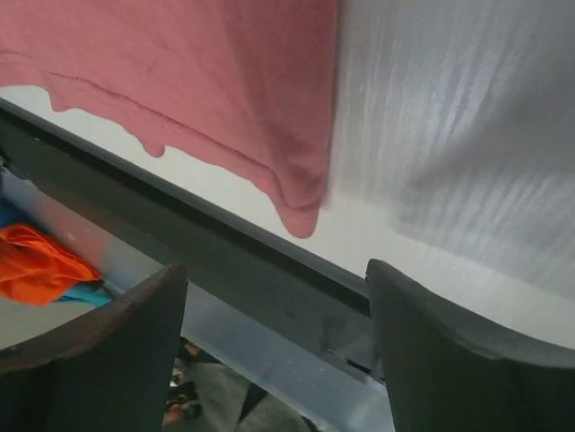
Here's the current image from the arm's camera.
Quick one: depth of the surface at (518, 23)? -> It's roughly 3.3 in from the lens.
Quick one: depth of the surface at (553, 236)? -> It's roughly 4.9 in from the lens.
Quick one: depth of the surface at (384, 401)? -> It's roughly 14.0 in from the lens.
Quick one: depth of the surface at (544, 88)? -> It's roughly 3.6 in from the lens.
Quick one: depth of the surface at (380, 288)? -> It's roughly 5.0 in from the lens.
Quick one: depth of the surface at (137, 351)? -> It's roughly 3.5 in from the lens.
